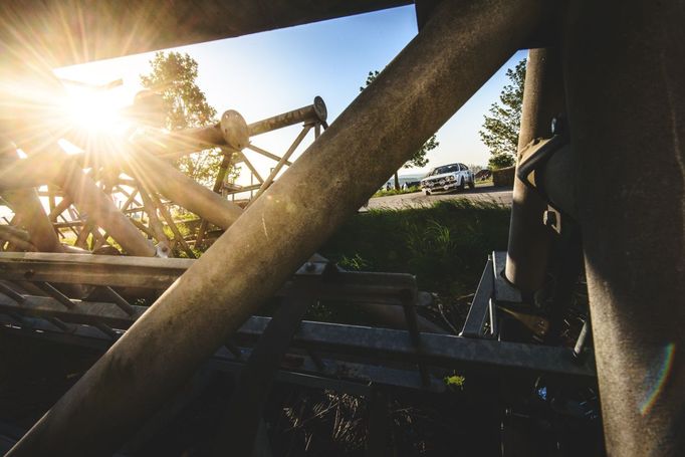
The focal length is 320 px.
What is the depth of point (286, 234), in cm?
111.1
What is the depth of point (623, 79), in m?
1.027
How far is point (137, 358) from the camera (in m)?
1.111
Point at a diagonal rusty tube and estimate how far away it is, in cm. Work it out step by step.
Pixel: (101, 209)
Endpoints: (60, 169), (151, 256)
Size in the image = sqrt((151 - 60)**2 + (256 - 169)**2) = 126 px
Actual size ~ 100.0 cm
Distance = focal length * actual size / size in the image = 320 * 100.0 / 126 = 254.0 cm
